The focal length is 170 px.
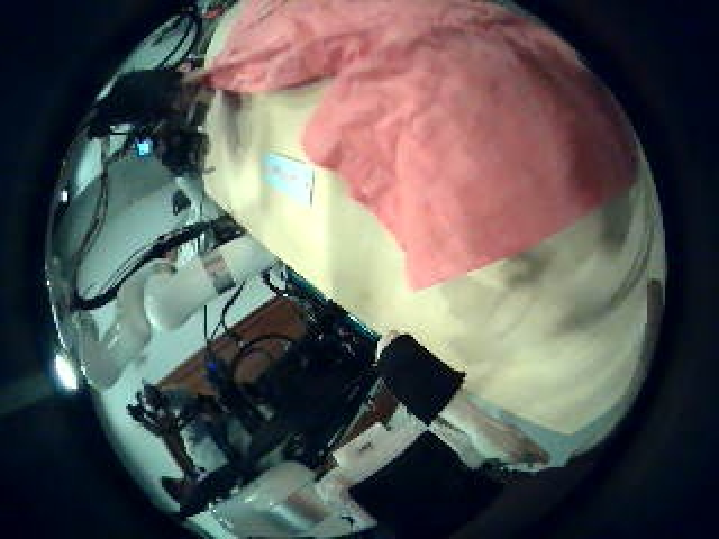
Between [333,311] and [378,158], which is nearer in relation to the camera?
[378,158]

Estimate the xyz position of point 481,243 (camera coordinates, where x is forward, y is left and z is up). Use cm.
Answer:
(7.4, -6.5, 1.1)

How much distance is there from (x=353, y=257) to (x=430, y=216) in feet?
0.31

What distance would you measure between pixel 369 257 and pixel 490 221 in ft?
0.35

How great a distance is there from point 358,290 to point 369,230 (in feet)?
0.25

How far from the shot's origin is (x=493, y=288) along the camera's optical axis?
9.8 centimetres

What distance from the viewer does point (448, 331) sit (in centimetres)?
13.9

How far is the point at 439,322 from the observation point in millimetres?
141

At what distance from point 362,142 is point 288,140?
0.361 ft

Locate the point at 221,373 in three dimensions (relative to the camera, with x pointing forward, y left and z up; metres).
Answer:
(0.191, 0.210, -0.172)

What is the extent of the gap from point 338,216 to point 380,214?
54 millimetres

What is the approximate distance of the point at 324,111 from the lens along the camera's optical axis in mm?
85

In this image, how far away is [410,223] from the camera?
98mm

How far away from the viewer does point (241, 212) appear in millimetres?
311

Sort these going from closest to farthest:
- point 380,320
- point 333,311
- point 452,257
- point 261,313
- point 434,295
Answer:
point 452,257 → point 434,295 → point 380,320 → point 333,311 → point 261,313

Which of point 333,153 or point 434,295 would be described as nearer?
point 333,153

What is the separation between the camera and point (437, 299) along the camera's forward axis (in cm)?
13.3

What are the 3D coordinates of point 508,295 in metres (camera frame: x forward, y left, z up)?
(0.092, -0.110, -0.021)

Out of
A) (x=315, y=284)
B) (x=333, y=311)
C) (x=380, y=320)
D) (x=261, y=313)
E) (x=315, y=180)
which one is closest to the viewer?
(x=315, y=180)

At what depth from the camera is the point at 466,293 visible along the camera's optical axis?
0.11 meters

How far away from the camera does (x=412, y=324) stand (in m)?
0.16

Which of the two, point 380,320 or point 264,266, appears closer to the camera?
point 380,320

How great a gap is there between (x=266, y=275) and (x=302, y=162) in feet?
1.20
